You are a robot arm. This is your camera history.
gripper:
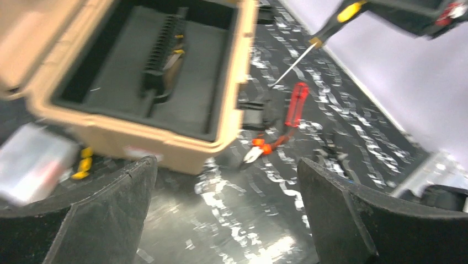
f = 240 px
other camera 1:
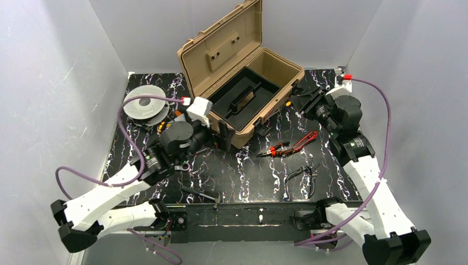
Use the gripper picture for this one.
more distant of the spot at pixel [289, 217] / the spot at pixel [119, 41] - the spot at pixel [289, 217]
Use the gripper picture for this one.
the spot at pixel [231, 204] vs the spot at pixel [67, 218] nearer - the spot at pixel [67, 218]
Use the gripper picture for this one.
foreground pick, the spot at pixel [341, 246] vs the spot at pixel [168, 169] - the spot at pixel [341, 246]
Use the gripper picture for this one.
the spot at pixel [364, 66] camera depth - 0.694 metres
